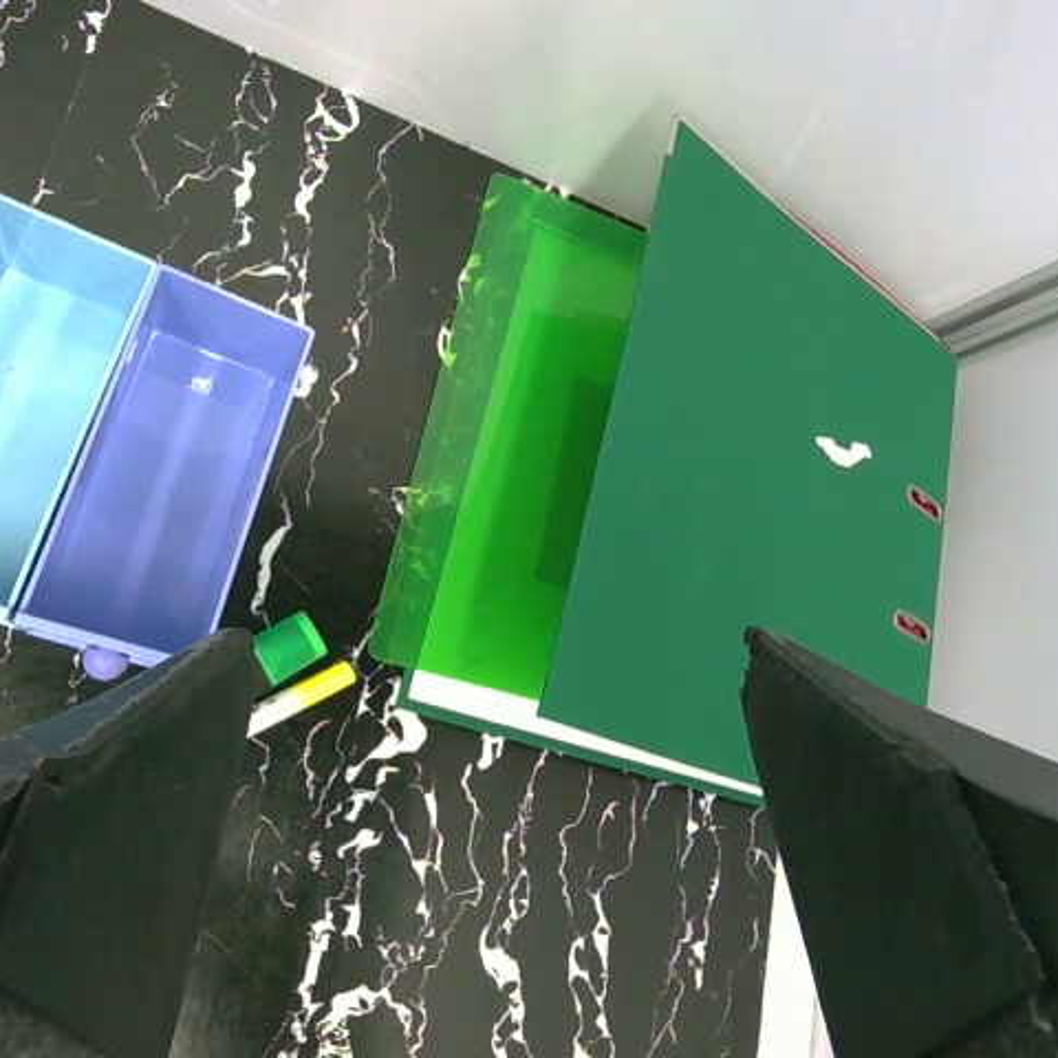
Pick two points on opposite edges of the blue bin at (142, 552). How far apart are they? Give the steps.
Physical size ≈ 18.3 cm
Opposite edges: (93, 675), (248, 303)
Size in the image = √((248 − 93)² + (675 − 303)²) = 403 px
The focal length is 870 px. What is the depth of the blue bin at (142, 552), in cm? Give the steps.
Distance from the camera = focal length × physical size / size in the image = 870 × 18.3 / 403 = 39.5 cm
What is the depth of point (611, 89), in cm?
47.8
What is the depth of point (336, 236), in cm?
49.7
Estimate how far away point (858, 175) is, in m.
0.503
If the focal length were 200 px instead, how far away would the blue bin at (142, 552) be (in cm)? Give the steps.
Distance from the camera = focal length × physical size / size in the image = 200 × 18.3 / 403 = 9.1 cm
